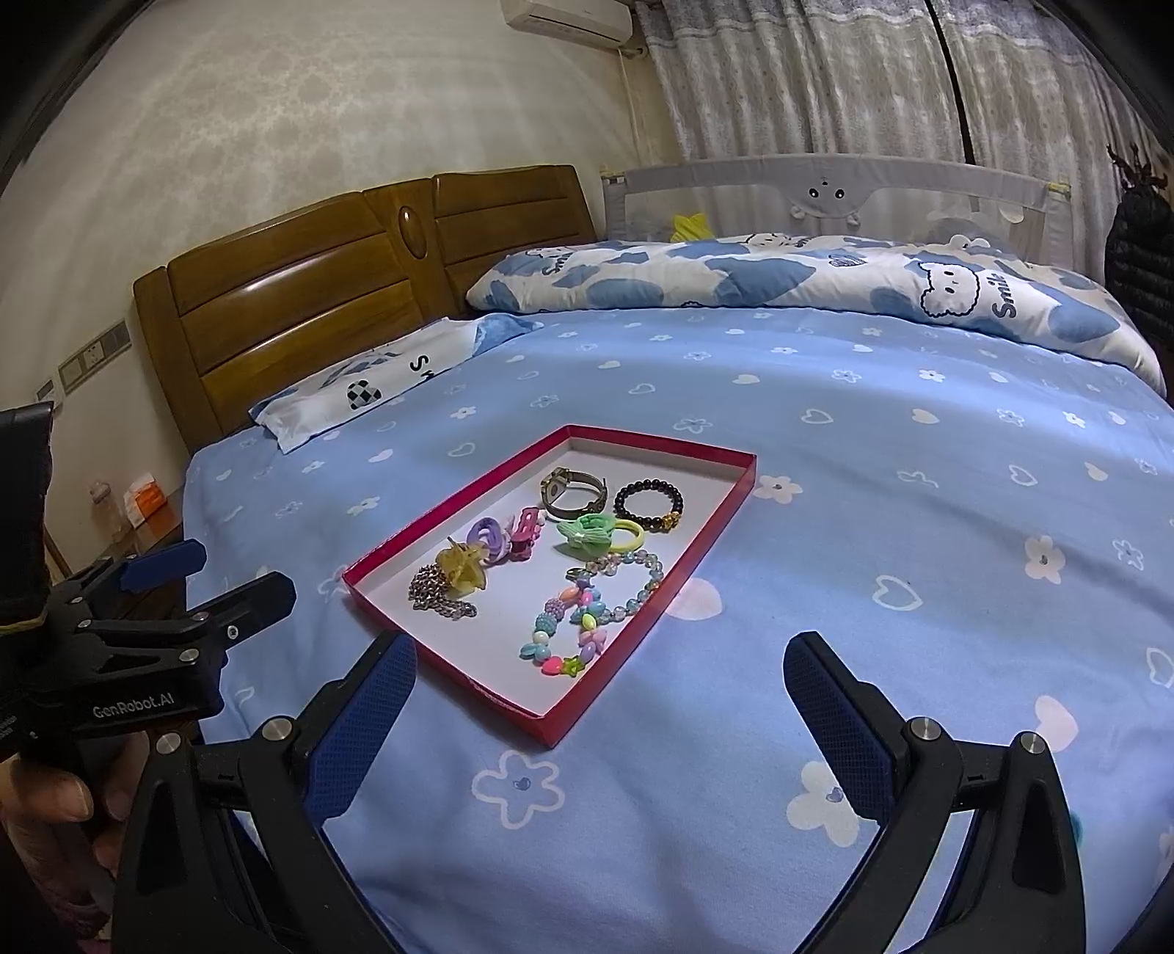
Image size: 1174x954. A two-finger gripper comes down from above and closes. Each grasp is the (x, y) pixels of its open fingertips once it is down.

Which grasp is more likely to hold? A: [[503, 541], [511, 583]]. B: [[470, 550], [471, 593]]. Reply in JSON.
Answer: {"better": "B", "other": "misses"}

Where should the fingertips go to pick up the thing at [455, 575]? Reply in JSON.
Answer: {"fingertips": [[429, 581], [503, 561]]}

